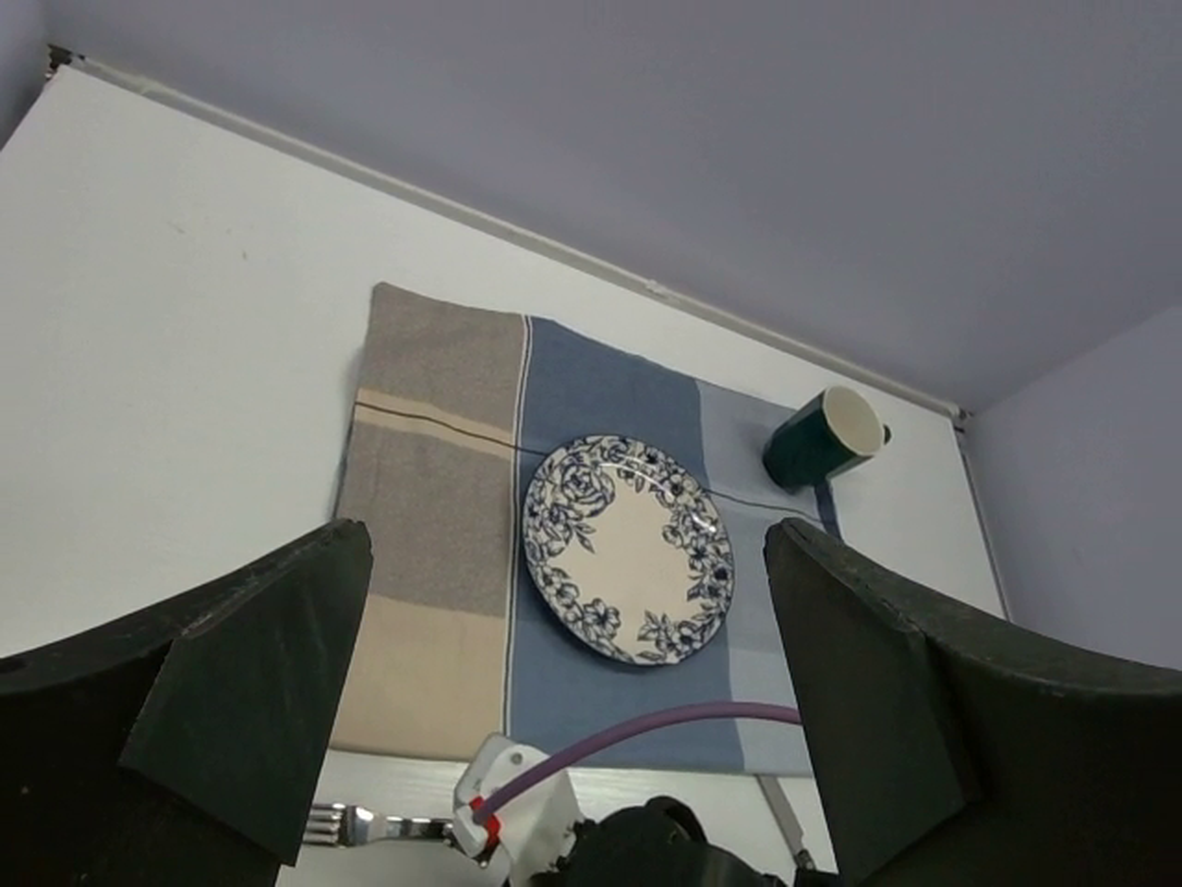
Would you say the green cup at x=835, y=433 or the fork at x=335, y=823 is farther from the camera?
Answer:
The green cup
Any idea how wide the green cup at x=835, y=433 is?
Answer:
7.4 cm
Roughly how long would you say the green cup at x=835, y=433 is?
Answer:
12.5 cm
How far away does the plate at x=630, y=558 sit from the point where this was shot?
Answer:
64.4 cm
